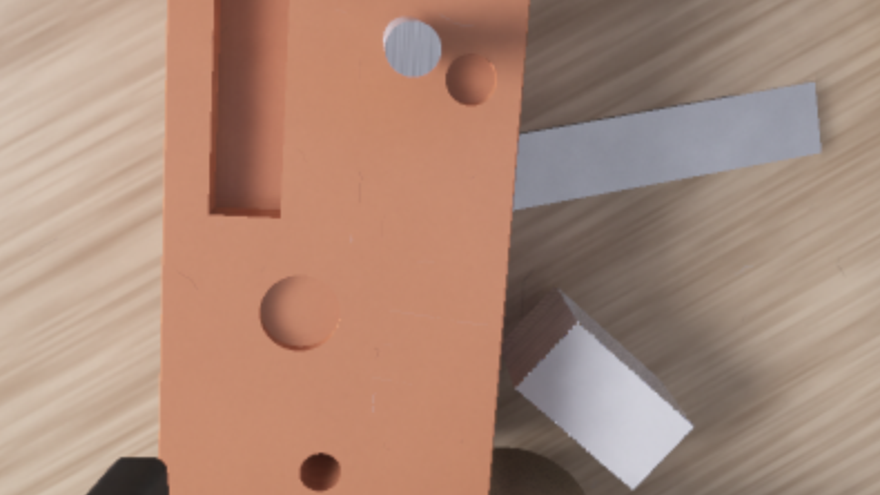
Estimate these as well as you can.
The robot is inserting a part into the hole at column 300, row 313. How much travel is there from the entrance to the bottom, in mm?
4 mm
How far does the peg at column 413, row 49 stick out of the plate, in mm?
56 mm
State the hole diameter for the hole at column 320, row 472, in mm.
14 mm
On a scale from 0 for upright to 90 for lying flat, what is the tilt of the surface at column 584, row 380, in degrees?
90°
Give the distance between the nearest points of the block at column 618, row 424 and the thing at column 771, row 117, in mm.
37 mm
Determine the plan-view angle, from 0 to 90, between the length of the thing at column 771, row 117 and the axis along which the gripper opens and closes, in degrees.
10°
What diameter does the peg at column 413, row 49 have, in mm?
15 mm
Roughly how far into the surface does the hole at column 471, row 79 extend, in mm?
6 mm
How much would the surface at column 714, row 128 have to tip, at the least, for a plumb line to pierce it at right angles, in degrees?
0°
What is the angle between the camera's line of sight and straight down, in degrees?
15°
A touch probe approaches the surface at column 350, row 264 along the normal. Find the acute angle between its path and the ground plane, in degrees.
90°
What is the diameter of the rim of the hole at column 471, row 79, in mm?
17 mm
